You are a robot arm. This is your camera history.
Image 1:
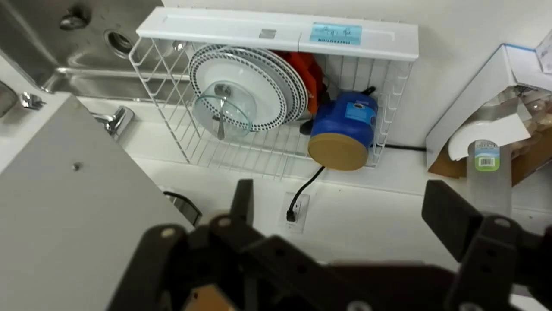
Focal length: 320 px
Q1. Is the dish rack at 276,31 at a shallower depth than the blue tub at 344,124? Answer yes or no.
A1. yes

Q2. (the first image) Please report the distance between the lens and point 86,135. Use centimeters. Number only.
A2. 31.3

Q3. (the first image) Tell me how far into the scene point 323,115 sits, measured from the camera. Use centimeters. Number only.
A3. 79.1

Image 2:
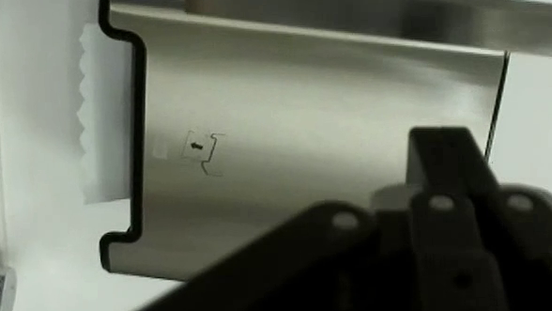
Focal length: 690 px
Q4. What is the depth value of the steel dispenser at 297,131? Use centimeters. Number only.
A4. 66.8

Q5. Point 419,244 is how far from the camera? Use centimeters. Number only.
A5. 10.9

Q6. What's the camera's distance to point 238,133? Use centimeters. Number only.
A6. 67.2

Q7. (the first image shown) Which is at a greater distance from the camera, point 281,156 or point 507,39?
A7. point 281,156

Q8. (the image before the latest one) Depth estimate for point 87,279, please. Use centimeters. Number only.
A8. 34.0

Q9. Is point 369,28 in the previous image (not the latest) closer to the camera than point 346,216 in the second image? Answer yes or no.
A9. no

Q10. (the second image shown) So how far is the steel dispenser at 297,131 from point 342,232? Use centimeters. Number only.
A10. 55.2

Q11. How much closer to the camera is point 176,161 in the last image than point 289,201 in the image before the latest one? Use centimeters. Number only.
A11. 23.7

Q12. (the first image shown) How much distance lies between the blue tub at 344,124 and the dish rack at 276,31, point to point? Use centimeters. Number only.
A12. 26.7

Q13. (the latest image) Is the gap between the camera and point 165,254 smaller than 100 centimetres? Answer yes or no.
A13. yes

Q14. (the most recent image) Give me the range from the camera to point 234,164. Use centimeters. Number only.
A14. 68.7

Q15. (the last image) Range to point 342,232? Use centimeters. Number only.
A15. 11.7

